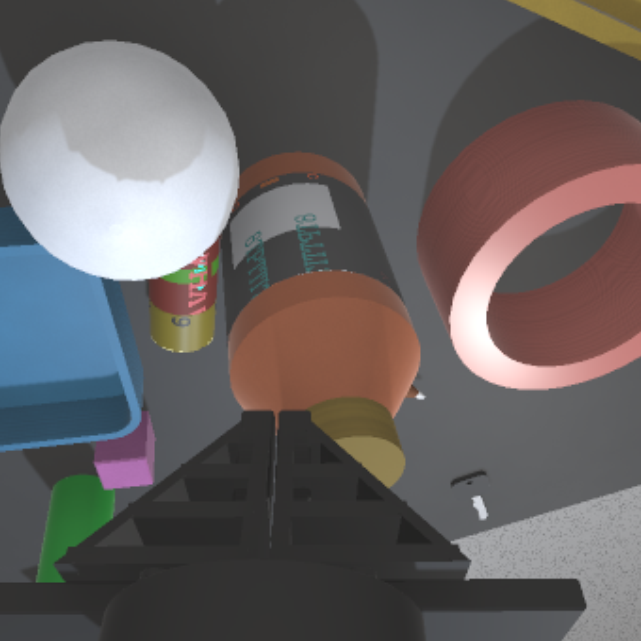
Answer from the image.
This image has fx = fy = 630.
Out of the cylinder located at (x=72, y=519) and the key located at (x=472, y=491), which is closer in? -> The cylinder
Which one is farther, camera-wise: the battery located at (x=185, y=304) or the spot at (x=617, y=457)? -> The spot at (x=617, y=457)
Who is nearer to the camera, the bottle located at (x=317, y=308) or the block located at (x=127, y=457)? -> The bottle
how far is the ball located at (x=119, y=161) from the block located at (x=127, y=457) in real life -> 0.168 m
what is distance of the spot at (x=511, y=575) to the camera -> 2.503 m
Estimate the distance from the camera to the ball located at (x=119, y=161). -> 0.158 m
What's the range from the camera to the spot at (x=349, y=345)? -> 0.167 m
depth from camera for the spot at (x=246, y=396) -> 0.181 m
